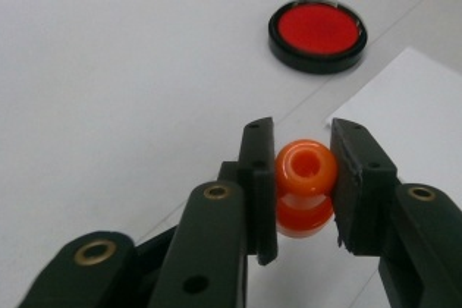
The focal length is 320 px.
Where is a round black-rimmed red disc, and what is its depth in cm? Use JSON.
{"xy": [317, 31], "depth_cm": 21.4}
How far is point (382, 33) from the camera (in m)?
0.237
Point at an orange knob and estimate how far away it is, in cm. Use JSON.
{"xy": [304, 159], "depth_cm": 10.3}
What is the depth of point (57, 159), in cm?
16.3
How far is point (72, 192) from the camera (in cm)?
15.4
